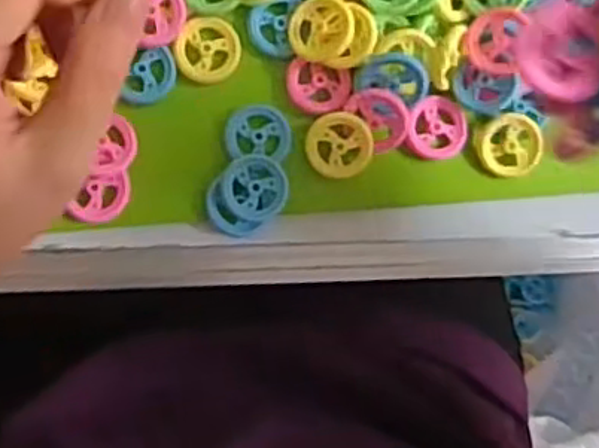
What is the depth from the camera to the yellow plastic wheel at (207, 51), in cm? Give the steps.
Edge pixels: (173, 50), (242, 50)
Physical size parallel to the image plane ≈ 3.1 cm
Size in the image = 242 - 173 = 69 px
Focal length ≈ 860 px
Depth = focal length × physical size / size in the image = 860 × 3.1 / 69 = 38.6 cm
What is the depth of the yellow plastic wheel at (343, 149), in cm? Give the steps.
Edge pixels: (304, 145), (374, 145)
Physical size parallel to the image plane ≈ 3.2 cm
Size in the image = 374 - 304 = 70 px
Depth = focal length × physical size / size in the image = 860 × 3.2 / 70 = 39.3 cm
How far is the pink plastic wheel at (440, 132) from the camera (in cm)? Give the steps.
Edge pixels: (436, 95), (436, 161)
Physical size parallel to the image plane ≈ 3.1 cm
Size in the image = 161 - 95 = 66 px
Depth = focal length × physical size / size in the image = 860 × 3.1 / 66 = 40.4 cm
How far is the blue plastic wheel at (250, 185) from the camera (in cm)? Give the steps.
Edge pixels: (220, 189), (288, 189)
Physical size parallel to the image plane ≈ 3.0 cm
Size in the image = 288 - 220 = 68 px
Depth = focal length × physical size / size in the image = 860 × 3.0 / 68 = 37.9 cm
